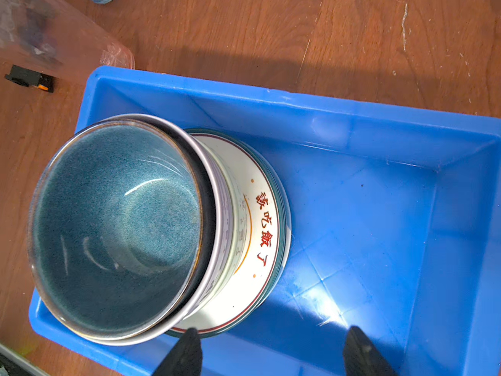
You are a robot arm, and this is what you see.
Query: The blue plastic bin near (400, 180) never gets reached by a sideways scan starting at the image centre if the scan goes which way, left or right?
Result: left
Query: Hit the blue plastic bin near (400, 180) from its right side, as seen in the image: would it move toward the picture's middle?
Result: yes
